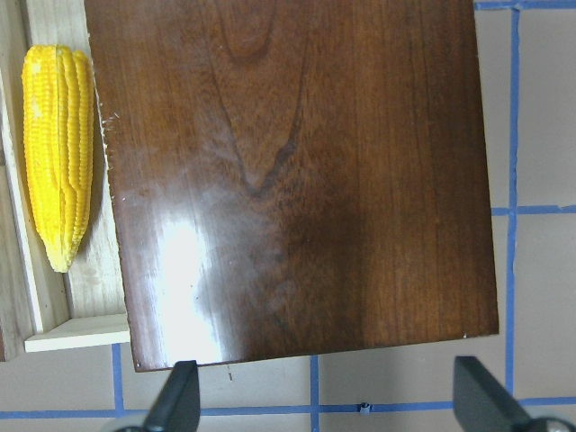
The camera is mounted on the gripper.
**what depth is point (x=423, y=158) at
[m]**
0.284

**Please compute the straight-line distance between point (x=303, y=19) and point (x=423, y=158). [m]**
0.123

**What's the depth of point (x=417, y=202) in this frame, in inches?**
11.3

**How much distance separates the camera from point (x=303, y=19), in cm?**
27.7

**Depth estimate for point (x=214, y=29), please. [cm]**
27.7

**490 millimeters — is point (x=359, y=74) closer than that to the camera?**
Yes

